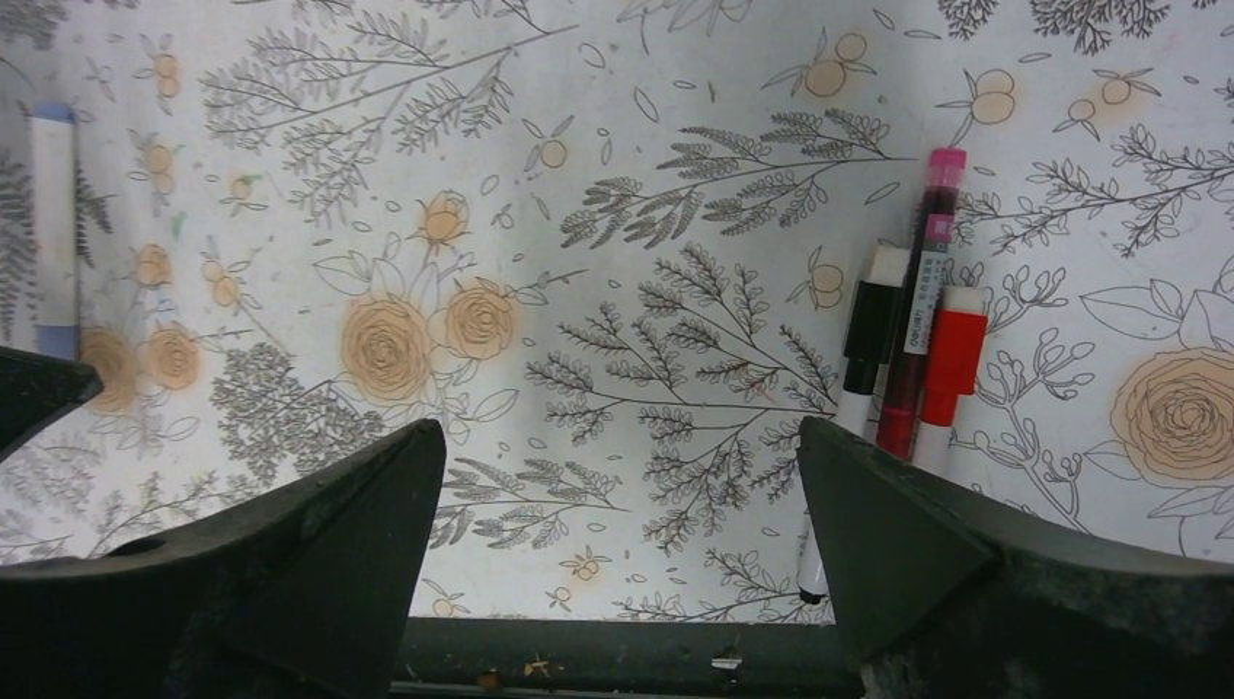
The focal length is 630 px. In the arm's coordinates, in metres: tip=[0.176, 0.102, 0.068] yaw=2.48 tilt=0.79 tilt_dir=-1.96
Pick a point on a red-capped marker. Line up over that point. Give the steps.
Red-capped marker: at (958, 338)
Going straight down, the gripper lands at: (673, 388)
Offset right in the picture: about 0.084 m
Offset up in the picture: about 0.019 m
Picture right, in the arm's axes = (cos(yaw), sin(yaw)) = (cos(2.48), sin(2.48)) = (-0.789, 0.614)
Picture up, in the arm's axes = (-sin(yaw), cos(yaw)) = (-0.614, -0.789)
Move = offset right * picture right + offset up * picture up = 0.084 * (-0.789, 0.614) + 0.019 * (-0.614, -0.789) = (-0.078, 0.037) m
New position = tip + move = (0.176, 0.102) + (-0.078, 0.037) = (0.098, 0.139) m
Distance to move = sqrt((-0.078)^2 + 0.037^2) = 0.086 m
Lined up to begin with (within 0.02 m)? 0.086 >= 0.02, so no
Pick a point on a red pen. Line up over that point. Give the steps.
Red pen: at (932, 239)
Going straight down, the gripper lands at: (673, 388)
Offset right in the picture: about 0.077 m
Offset up in the picture: about 0.047 m
Picture right, in the arm's axes = (cos(yaw), sin(yaw)) = (cos(2.48), sin(2.48)) = (-0.789, 0.614)
Picture up, in the arm's axes = (-sin(yaw), cos(yaw)) = (-0.614, -0.789)
Move = offset right * picture right + offset up * picture up = 0.077 * (-0.789, 0.614) + 0.047 * (-0.614, -0.789) = (-0.090, 0.010) m
New position = tip + move = (0.176, 0.102) + (-0.090, 0.010) = (0.086, 0.112) m
Distance to move = sqrt((-0.090)^2 + 0.010^2) = 0.091 m
Lined up to begin with (within 0.02 m)? 0.091 >= 0.02, so no
